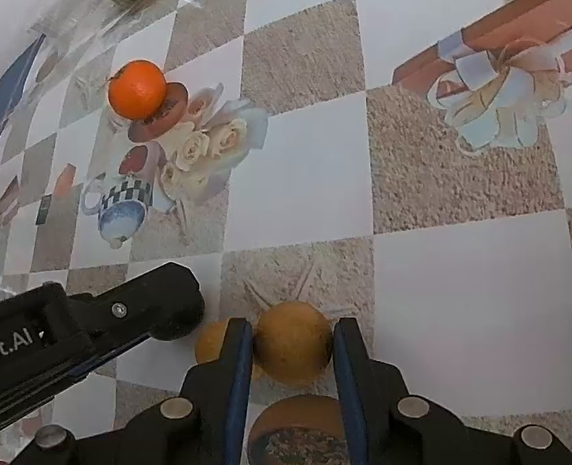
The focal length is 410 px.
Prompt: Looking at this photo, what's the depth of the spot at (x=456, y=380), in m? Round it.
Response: Roughly 0.11 m from the viewpoint.

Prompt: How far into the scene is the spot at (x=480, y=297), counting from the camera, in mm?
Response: The camera is 117 mm from the spot at (x=480, y=297).

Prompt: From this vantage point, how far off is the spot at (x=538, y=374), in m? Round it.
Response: It's roughly 0.10 m from the lens.

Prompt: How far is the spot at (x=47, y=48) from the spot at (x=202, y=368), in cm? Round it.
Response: Around 53 cm, point to point.

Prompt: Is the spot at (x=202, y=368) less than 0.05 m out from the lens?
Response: No.

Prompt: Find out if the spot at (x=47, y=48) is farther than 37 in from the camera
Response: No.

